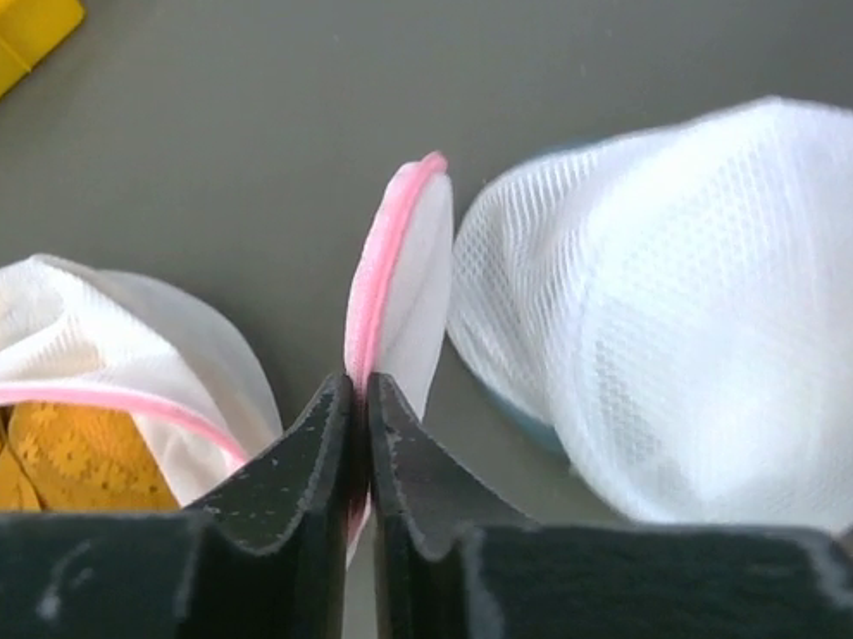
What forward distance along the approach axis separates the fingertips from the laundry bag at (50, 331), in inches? 2.7 in.
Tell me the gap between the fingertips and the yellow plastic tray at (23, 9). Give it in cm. 33.3 cm.
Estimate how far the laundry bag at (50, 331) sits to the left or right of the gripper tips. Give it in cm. Left 11.6 cm.
